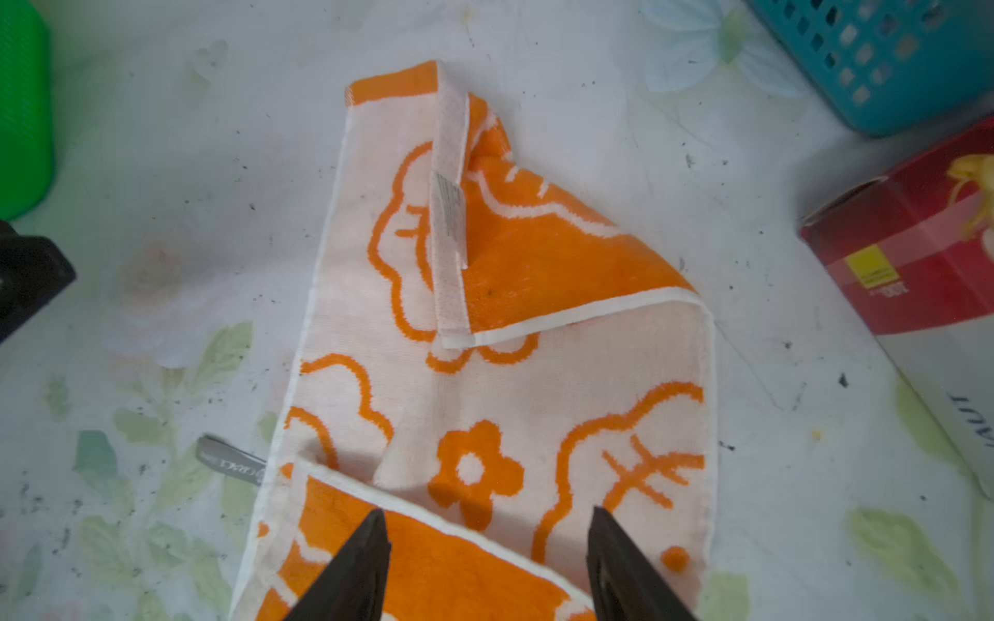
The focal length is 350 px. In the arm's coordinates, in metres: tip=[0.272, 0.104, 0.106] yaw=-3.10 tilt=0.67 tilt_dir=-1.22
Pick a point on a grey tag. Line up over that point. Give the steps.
Grey tag: at (225, 457)
Where the gripper would land: (526, 460)
Error right in the image ~ -0.186 m
Error up in the image ~ -0.001 m
Image right, in the arm's axes = (cos(yaw), sin(yaw)) = (cos(-3.10), sin(-3.10)) = (-0.999, -0.042)
Image up, in the arm's axes = (-sin(yaw), cos(yaw)) = (0.042, -0.999)
Move = error right * image right + error up * image up = -0.186 * (-0.999, -0.042) + (-0.001) * (0.042, -0.999) = (0.186, 0.009) m
Goal = tip + move = (0.272, 0.104) + (0.186, 0.009) = (0.458, 0.113) m
Distance to move = sqrt(0.186**2 + 0.009**2) = 0.186 m
Lined up already (within 0.02 m)? 0.186 >= 0.02, so no
